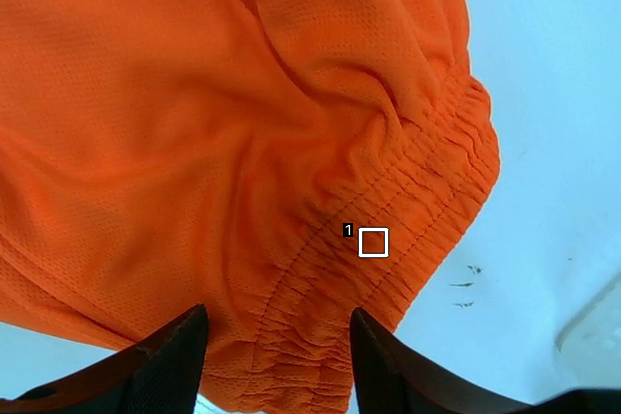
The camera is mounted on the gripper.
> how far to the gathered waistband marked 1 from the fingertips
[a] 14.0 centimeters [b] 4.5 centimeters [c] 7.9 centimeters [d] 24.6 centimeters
b
